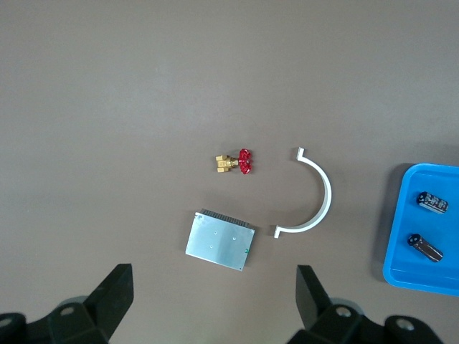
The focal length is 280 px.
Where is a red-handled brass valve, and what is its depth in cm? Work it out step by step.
Pixel: (226, 163)
Opposite edges: (216, 161), (251, 161)
Apparent size = 251 - 216 = 35 px
Real size ≈ 7.2 cm
Depth = focal length · real size / apparent size = 280 · 7.2 / 35 = 57.6 cm
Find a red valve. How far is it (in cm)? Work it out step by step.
Pixel: (244, 160)
Opposite edges: (244, 148), (244, 173)
Apparent size = 173 - 148 = 25 px
Real size ≈ 5.0 cm
Depth = focal length · real size / apparent size = 280 · 5.0 / 25 = 56.0 cm
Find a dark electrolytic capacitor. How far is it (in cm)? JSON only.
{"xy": [417, 240], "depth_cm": 56.1}
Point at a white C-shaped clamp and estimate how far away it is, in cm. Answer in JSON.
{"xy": [313, 222], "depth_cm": 57.7}
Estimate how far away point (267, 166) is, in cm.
59.4
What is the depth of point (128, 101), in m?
0.602
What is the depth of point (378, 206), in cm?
58.4
